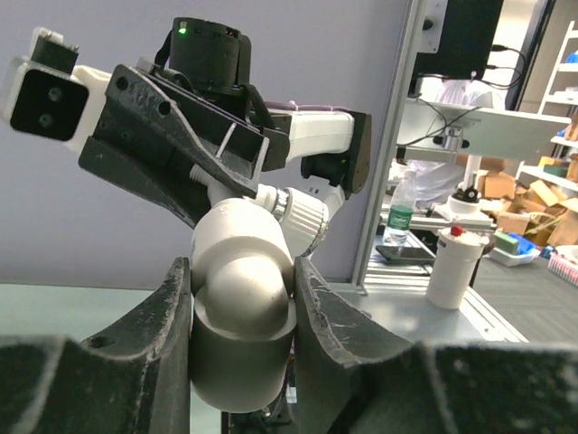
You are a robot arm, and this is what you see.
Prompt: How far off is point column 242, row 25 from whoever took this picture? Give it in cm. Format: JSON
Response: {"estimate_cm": 69.8}

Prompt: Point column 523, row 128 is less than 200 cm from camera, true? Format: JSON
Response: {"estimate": true}

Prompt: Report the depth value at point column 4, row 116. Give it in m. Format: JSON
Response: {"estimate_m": 0.216}

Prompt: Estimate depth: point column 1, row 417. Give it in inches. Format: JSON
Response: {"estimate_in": 1.2}

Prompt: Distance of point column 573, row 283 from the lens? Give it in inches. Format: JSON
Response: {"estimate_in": 118.8}

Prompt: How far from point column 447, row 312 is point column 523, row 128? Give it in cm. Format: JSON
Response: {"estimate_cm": 46.8}

